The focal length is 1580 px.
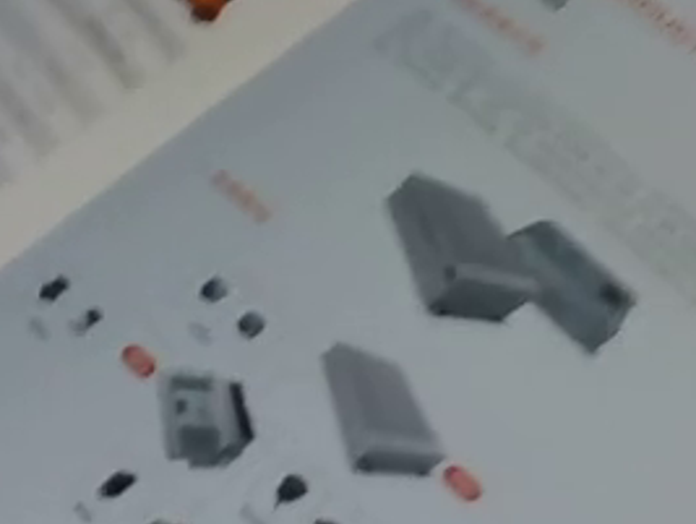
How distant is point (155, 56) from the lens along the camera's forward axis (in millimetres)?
475

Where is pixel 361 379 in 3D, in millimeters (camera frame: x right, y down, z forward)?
(3, 32, 422)

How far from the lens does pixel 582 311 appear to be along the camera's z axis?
1.406 feet

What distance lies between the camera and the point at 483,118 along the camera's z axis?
46.5 cm

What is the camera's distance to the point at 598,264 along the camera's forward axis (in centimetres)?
43.6

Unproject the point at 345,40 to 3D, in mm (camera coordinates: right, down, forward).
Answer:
(-1, -68, 483)

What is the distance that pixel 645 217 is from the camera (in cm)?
44.3

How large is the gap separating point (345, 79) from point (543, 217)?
7.6 cm

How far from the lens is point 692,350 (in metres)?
0.420

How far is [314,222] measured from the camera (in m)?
0.449

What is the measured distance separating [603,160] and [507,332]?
6.3cm

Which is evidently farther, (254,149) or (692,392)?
(254,149)

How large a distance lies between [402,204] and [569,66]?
0.070m

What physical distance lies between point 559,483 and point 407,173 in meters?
0.105

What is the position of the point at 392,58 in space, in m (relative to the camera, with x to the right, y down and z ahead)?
(0.013, -0.061, 0.478)

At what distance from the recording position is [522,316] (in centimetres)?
42.9

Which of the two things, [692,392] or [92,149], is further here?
[92,149]

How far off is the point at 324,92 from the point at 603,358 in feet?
0.392

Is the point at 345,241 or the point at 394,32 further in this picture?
the point at 394,32

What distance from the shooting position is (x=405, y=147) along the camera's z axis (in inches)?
18.16

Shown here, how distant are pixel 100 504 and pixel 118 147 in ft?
0.362
